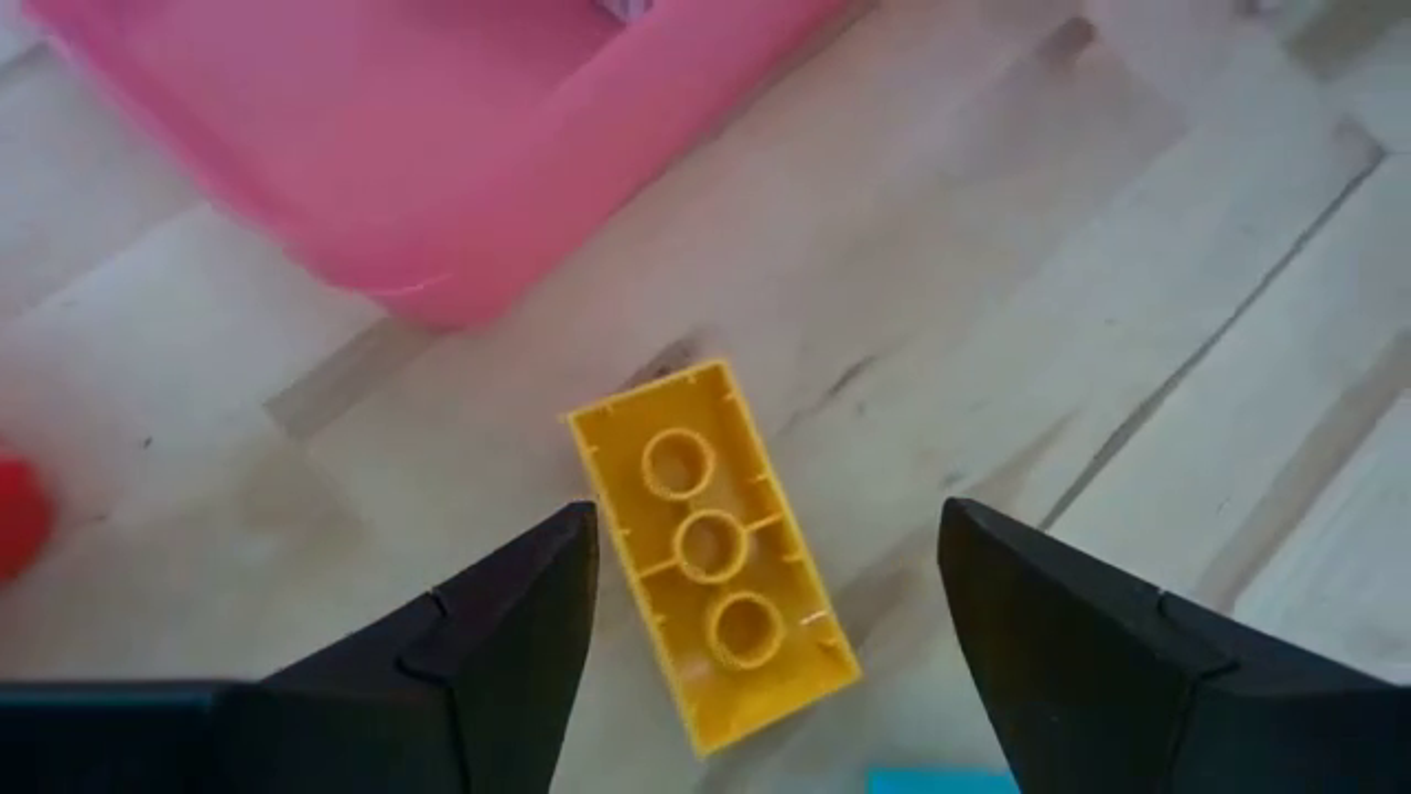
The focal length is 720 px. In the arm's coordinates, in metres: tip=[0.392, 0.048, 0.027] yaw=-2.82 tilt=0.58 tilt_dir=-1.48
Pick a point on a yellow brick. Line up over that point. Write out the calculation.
Yellow brick: at (713, 550)
Spot straight below the gripper: (748, 532)
Offset right in the image ≈ -0.006 m
Offset up in the image ≈ -0.003 m
Image right, in the arm's axes = (cos(yaw), sin(yaw)) = (cos(-2.82), sin(-2.82)) = (-0.949, -0.316)
Image up, in the arm's axes = (-sin(yaw), cos(yaw)) = (0.316, -0.949)
Move = offset right × image right + offset up × image up = -0.006 × (-0.949, -0.316) + (-0.003) × (0.316, -0.949) = (0.005, 0.005) m
Goal = tip + move = (0.392, 0.048) + (0.005, 0.005) = (0.397, 0.053) m
Distance to move = √(0.005² + 0.005²) = 0.007 m
Lined up to begin with (within 0.02 m)? 0.007 < 0.02, so yes
